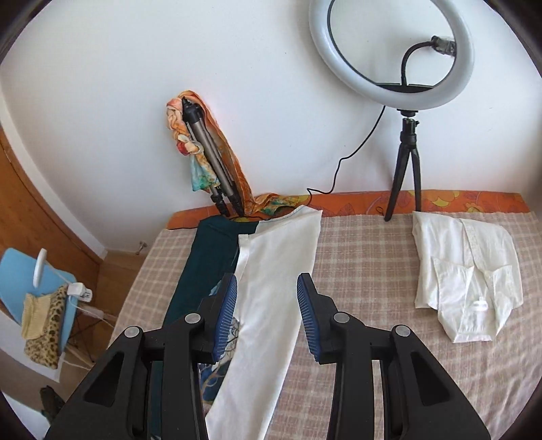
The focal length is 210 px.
From the look of it, the surface at [397, 177] is 0.321 meters from the camera.
Measured from the camera, the bed located at [372, 257] is 0.339 meters away.
Of the surface at [202, 115] and the surface at [261, 225], the one with the larger depth is the surface at [261, 225].
The depth at the surface at [158, 282] is 0.483 meters.
The distance from the camera to the surface at [370, 185] is 0.441 meters.
